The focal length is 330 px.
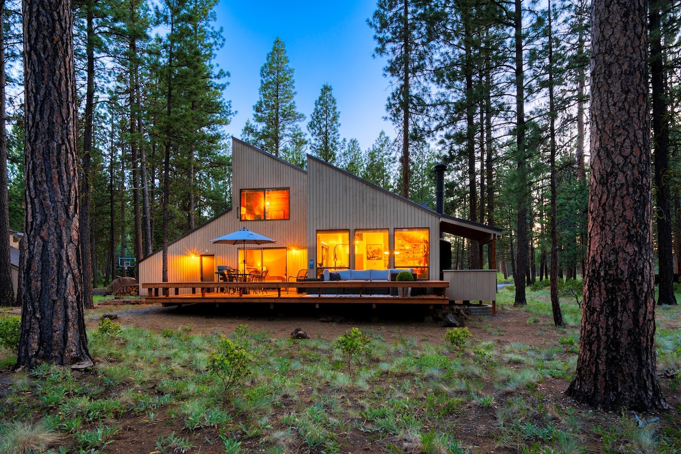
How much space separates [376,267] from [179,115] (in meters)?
9.49

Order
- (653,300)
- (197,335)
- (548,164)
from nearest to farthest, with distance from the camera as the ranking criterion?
(653,300) < (197,335) < (548,164)

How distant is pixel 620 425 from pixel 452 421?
130 centimetres

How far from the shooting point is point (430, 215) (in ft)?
36.4

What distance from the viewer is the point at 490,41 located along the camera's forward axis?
11.2 metres

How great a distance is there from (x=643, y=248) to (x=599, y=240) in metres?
0.33

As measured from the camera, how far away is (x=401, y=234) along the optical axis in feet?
37.6

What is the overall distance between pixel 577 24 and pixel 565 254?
18.4m

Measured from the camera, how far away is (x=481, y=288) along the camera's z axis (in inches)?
393

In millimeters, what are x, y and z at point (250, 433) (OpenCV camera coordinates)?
(-721, 1651, 2656)

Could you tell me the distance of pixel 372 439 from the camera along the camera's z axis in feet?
8.76

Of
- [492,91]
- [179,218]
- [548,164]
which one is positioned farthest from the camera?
[179,218]

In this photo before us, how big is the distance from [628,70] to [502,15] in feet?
33.0

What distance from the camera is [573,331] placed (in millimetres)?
7697

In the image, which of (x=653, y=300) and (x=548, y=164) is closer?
(x=653, y=300)

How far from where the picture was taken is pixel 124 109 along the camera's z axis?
13.2 meters

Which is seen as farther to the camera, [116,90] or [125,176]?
[125,176]

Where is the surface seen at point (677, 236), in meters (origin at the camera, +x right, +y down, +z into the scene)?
(17.08, 0.48, 16.85)

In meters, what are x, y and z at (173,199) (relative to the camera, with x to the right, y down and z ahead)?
(-9.50, -1.53, 18.92)

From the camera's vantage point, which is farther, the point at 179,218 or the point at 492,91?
the point at 179,218

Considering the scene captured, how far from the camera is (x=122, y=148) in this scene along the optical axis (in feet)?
64.4

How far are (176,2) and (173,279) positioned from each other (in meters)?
10.9

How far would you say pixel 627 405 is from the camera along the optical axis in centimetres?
293
